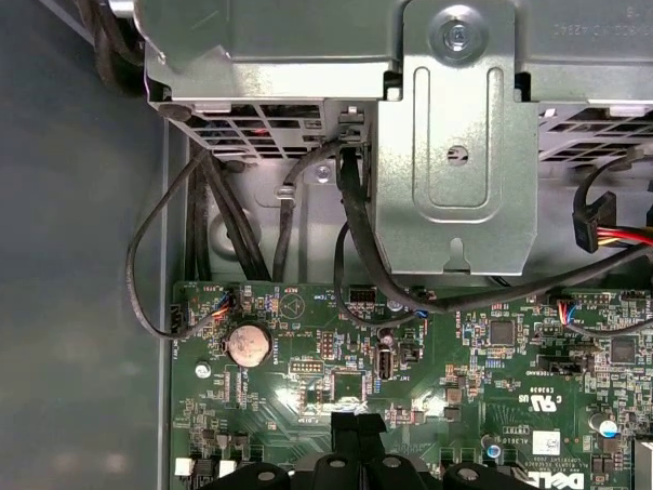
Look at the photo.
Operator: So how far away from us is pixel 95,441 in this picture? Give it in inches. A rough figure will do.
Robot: 6 inches.
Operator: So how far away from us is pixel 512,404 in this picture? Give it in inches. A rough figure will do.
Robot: 8 inches.
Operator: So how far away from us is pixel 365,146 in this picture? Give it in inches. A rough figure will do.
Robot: 6 inches.
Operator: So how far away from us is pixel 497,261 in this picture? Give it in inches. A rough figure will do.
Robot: 5 inches.
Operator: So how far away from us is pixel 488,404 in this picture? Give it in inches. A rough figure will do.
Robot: 8 inches.
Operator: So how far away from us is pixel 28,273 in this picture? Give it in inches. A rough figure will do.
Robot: 5 inches.
